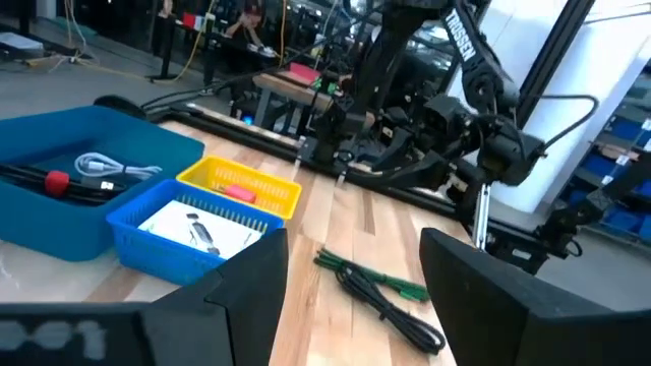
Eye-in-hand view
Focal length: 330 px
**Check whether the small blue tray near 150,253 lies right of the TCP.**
No.

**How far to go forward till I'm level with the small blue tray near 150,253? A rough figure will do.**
7 inches along the approach axis.

